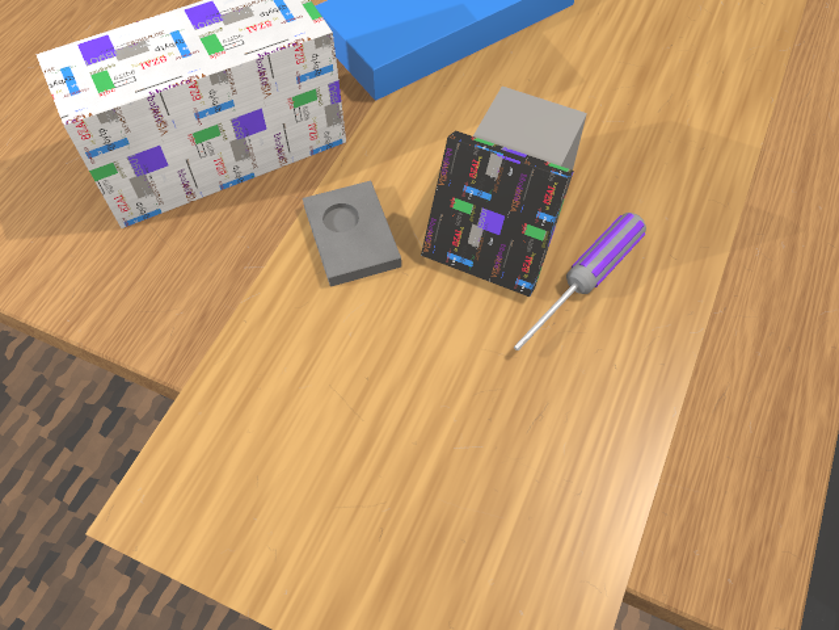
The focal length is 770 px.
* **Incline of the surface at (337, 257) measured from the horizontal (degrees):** 0 deg
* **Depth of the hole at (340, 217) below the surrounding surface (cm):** 0.5 centimetres
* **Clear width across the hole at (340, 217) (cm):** 2.7 centimetres
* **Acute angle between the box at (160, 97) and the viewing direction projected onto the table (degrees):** 63 deg
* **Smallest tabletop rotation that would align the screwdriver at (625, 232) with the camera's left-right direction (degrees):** 48 deg
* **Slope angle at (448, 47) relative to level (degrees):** 90 deg
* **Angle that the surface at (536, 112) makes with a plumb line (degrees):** 90 deg
